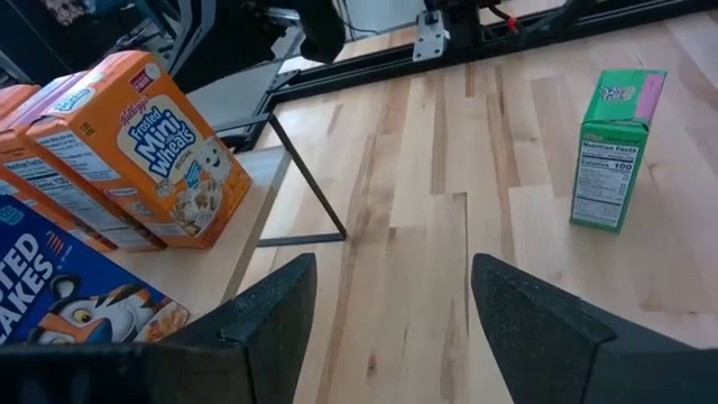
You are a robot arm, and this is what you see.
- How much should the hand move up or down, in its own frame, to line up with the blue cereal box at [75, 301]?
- down by 0.048 m
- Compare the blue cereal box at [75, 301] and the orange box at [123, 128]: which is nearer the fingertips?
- the blue cereal box
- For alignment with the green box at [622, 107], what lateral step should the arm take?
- right by 0.177 m
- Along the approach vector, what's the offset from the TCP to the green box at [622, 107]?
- 0.173 m
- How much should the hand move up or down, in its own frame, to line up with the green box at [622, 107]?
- up by 0.033 m
